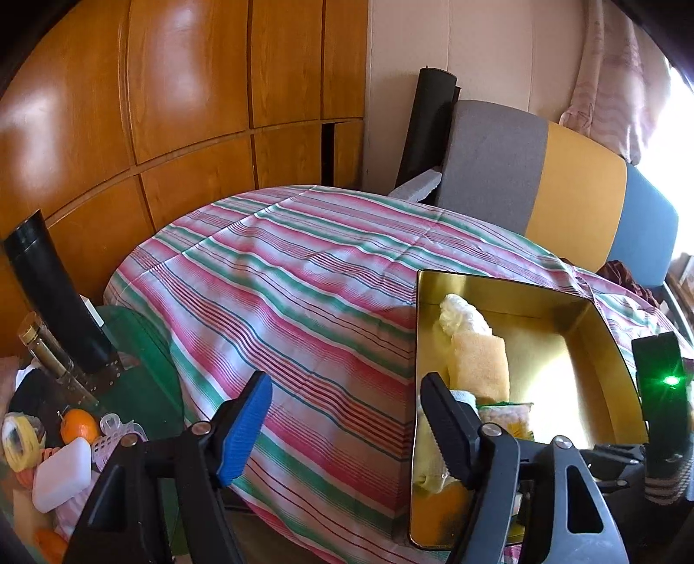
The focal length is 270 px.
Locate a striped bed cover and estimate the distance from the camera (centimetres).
[282, 277], 35.9 cm
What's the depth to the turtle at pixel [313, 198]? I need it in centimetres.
This image doesn't seem to have a turtle in it.
